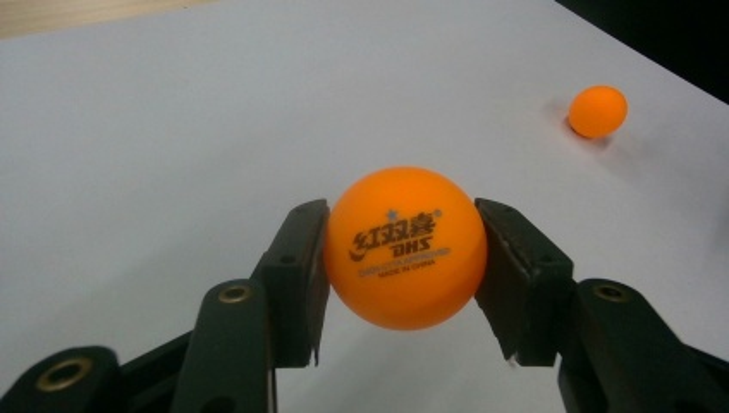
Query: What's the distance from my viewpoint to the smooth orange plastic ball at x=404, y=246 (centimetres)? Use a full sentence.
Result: Seen from the camera, the smooth orange plastic ball at x=404, y=246 lies at a depth of 7.0cm.
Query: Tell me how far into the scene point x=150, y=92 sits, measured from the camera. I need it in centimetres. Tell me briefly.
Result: The distance between the lens and point x=150, y=92 is 23.7cm.
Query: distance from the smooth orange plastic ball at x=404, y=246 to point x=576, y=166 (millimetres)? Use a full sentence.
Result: The estimated distance from point x=576, y=166 to the smooth orange plastic ball at x=404, y=246 is 265mm.
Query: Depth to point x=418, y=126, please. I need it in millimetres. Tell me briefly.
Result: From the viewpoint of this photo, point x=418, y=126 is 271mm away.
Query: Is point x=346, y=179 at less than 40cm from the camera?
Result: Yes.
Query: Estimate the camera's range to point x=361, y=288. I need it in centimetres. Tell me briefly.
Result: From the lens, point x=361, y=288 is about 8.0cm away.
